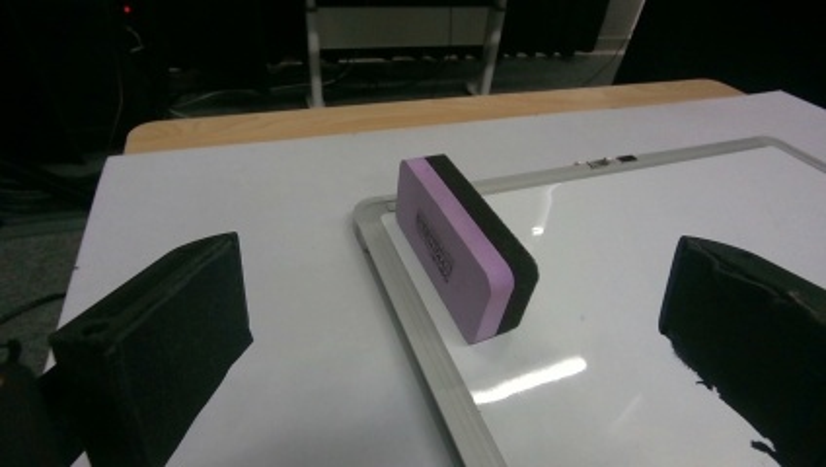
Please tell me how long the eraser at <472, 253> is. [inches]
4.4 inches
